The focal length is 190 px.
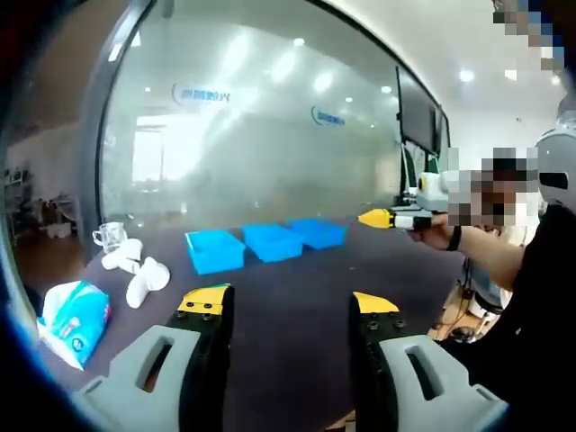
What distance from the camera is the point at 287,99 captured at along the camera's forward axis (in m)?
0.768

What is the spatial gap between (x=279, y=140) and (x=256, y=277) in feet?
1.985

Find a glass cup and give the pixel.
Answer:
[110, 236]

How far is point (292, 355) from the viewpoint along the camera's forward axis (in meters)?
0.177

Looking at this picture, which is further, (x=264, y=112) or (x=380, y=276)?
(x=264, y=112)

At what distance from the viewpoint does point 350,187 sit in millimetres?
1078

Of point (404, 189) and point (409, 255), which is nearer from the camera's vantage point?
point (409, 255)

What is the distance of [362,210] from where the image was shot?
3.856ft

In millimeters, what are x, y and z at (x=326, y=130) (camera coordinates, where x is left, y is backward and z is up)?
(-169, -917, 402)

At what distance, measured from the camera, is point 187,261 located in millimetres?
405

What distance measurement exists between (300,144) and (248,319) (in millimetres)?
767

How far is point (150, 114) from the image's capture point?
480mm

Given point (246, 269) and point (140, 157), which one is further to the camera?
point (140, 157)

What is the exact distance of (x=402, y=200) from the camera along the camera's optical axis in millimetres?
796

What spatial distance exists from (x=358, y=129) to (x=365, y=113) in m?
0.152

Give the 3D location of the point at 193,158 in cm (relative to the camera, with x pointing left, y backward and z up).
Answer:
(36.4, -60.9, 18.2)

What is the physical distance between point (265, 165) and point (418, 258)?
655mm

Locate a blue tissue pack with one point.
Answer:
(74,319)

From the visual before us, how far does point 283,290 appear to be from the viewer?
32.5cm
